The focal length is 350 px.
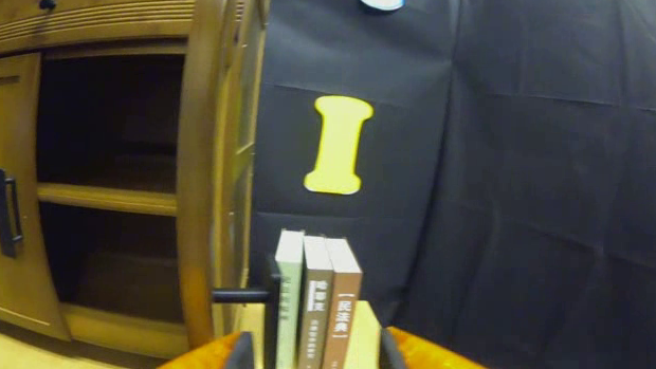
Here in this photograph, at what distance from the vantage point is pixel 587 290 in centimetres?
59.8

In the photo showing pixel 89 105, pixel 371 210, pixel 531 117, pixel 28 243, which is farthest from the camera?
pixel 371 210

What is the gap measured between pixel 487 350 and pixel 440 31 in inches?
46.06

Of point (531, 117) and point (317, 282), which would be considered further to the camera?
point (531, 117)

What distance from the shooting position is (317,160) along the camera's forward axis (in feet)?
3.23

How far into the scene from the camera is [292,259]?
1.708ft

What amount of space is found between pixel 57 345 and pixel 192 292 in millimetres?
656

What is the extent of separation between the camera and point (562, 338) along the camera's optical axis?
62.4 centimetres

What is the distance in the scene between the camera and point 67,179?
421 mm

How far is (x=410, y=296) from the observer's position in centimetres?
114.7

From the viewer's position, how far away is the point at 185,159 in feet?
0.36

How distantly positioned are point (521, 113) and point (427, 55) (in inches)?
15.17

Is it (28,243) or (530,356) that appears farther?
(530,356)

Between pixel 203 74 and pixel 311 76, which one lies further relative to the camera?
pixel 311 76

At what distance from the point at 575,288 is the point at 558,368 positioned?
255 mm

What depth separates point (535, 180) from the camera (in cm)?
77.1

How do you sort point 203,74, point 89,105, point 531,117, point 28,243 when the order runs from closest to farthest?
point 203,74 < point 28,243 < point 89,105 < point 531,117

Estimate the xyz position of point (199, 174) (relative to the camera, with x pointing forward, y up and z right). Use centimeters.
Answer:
(11.1, 0.4, -4.4)

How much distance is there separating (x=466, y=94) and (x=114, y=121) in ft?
3.31

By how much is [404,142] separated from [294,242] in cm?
59.9

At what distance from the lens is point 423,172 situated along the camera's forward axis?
1086 mm

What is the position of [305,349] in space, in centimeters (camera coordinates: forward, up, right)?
(52.9, -32.8, -3.6)

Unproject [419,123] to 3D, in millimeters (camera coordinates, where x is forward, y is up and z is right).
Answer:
(1047, 222, 296)
